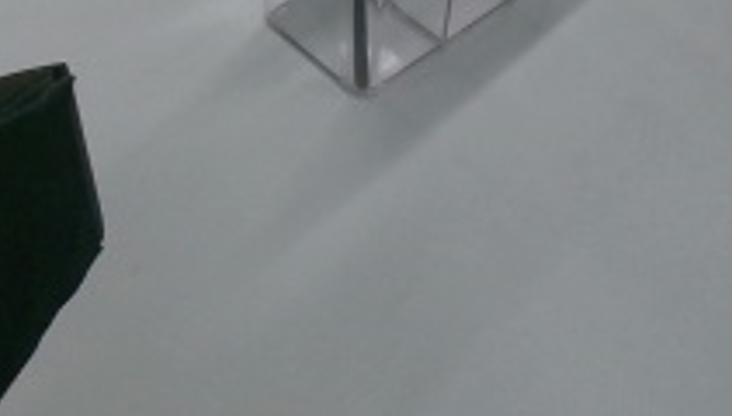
Estimate the camera's range to the point at (74, 240). (Unit: m) -> Around 0.086 m.
Depth of the point at (303, 268) from the viewer? (Unit: m) -> Around 0.234 m.
is the point at (119, 372) closer than 0.15 m to the camera
Reply YES or NO. -> NO.
Please tell me the depth of the point at (293, 317) as seen from the camera. (Unit: m) -> Around 0.224 m.
Estimate how far from the lens the point at (390, 365) is. (Unit: m) -> Around 0.217 m.
Is the point at (26, 272) at less than 0.18 m from the camera? Reply YES or NO. -> YES.
